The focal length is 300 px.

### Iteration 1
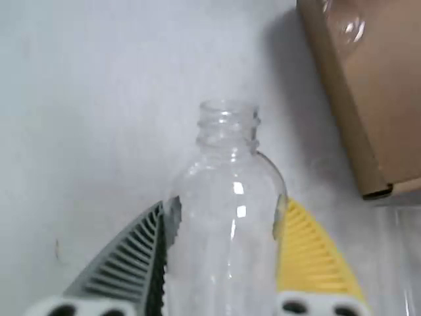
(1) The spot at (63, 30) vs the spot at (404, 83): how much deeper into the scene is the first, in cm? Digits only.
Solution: 6.4
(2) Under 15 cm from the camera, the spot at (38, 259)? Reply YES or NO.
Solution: NO.

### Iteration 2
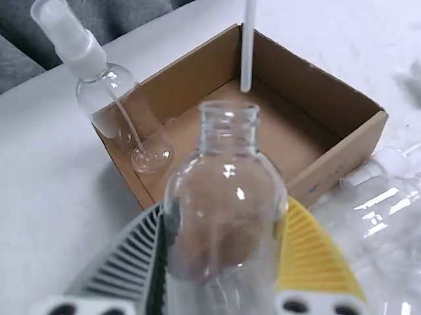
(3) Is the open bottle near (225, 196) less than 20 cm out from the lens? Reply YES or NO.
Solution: YES.
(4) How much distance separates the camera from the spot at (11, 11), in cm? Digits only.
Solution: 32.7
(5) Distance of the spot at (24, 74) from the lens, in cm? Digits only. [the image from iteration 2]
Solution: 39.4
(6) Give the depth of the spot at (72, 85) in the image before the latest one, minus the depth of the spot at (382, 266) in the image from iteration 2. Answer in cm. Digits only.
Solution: 6.0
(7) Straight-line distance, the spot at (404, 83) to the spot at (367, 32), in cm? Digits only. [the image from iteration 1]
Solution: 4.4
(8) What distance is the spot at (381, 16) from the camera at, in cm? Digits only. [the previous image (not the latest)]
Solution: 20.8
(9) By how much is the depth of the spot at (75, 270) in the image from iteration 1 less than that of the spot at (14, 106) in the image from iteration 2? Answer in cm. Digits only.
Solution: 18.9
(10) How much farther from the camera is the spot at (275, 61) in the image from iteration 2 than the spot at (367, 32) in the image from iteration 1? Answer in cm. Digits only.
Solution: 5.3
